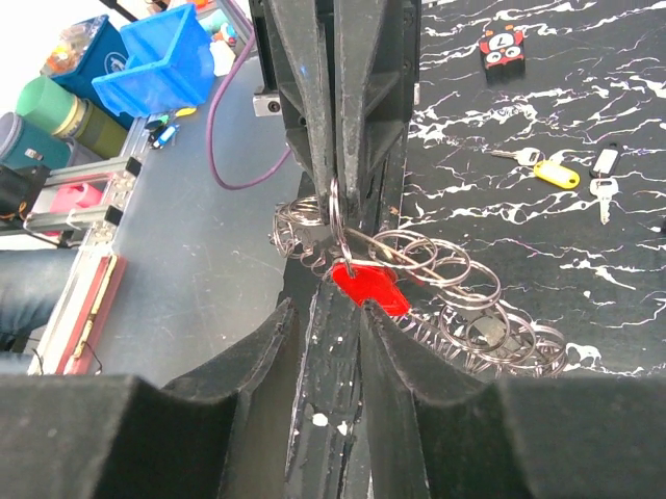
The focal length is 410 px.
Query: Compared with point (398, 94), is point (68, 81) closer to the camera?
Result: no
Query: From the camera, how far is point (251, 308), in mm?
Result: about 546 mm
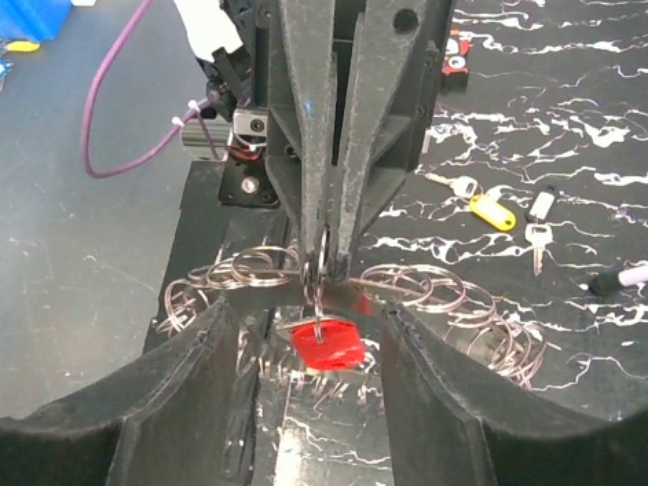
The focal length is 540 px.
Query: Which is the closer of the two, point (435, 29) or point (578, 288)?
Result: point (435, 29)
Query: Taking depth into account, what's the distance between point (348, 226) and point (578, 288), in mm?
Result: about 418 mm
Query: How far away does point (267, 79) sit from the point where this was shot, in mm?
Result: about 212 mm
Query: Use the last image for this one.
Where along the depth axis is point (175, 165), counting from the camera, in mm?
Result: about 622 mm
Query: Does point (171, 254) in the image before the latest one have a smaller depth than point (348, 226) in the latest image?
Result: no
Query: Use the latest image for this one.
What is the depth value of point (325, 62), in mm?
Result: about 162 mm
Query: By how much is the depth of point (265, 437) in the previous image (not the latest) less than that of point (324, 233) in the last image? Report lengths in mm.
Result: 77 mm
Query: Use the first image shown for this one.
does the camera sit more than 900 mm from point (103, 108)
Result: yes
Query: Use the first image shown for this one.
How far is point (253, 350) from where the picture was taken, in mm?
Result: about 95 mm
